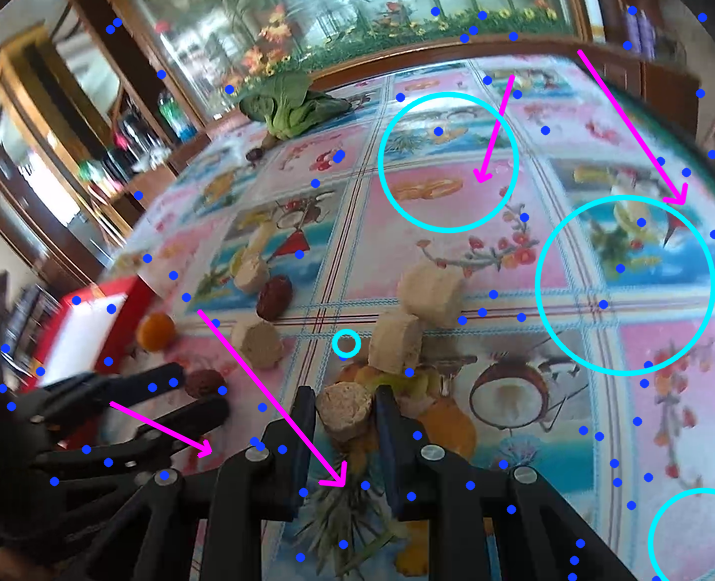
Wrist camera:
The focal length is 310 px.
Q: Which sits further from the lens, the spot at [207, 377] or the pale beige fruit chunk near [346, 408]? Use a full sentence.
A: Looking at the pale beige fruit chunk near [346, 408] and the spot at [207, 377], the one further back is the spot at [207, 377].
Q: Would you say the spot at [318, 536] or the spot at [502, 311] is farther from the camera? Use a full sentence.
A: Of the two, the spot at [318, 536] and the spot at [502, 311], the farther is the spot at [502, 311].
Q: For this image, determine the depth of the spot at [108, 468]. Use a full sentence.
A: Measured from the camera, the spot at [108, 468] is 7.7 centimetres away.
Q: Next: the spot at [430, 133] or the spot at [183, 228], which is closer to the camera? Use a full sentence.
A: Comparing how far the spot at [430, 133] and the spot at [183, 228] are from the camera, the nearer is the spot at [430, 133].
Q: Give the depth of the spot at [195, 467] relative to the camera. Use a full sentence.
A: The depth of the spot at [195, 467] is 12.6 centimetres.
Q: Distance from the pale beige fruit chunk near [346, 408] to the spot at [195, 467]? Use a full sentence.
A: From the spot at [195, 467] to the pale beige fruit chunk near [346, 408] it is 9.6 centimetres.
